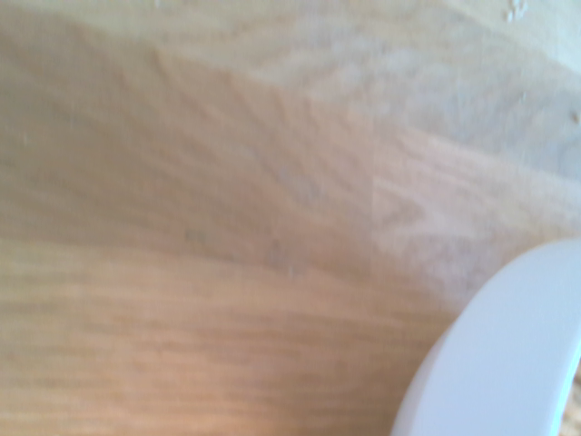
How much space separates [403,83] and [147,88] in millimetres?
76

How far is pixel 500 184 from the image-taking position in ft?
0.589

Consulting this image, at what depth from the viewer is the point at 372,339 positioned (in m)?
0.147

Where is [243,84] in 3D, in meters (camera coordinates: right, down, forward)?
(-0.012, -0.031, 0.132)

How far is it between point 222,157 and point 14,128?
1.67 inches

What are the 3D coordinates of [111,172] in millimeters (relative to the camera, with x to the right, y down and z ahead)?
(-38, -9, 115)

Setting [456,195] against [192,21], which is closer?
[192,21]

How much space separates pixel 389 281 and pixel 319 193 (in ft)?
0.108

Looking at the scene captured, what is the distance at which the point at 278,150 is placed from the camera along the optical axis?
135mm

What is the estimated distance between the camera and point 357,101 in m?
0.151

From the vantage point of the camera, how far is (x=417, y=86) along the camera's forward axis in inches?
6.41

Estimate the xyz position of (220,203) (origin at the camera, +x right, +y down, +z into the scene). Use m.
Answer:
(-0.017, -0.003, 0.127)

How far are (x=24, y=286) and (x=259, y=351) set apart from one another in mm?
53

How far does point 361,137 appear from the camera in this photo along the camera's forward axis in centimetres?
15.0

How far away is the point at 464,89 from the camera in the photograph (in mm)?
174

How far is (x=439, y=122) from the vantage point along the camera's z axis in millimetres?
167

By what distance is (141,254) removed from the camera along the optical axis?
0.117 meters

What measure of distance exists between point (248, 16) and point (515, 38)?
0.345 feet

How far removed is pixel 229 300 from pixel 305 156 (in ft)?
0.134
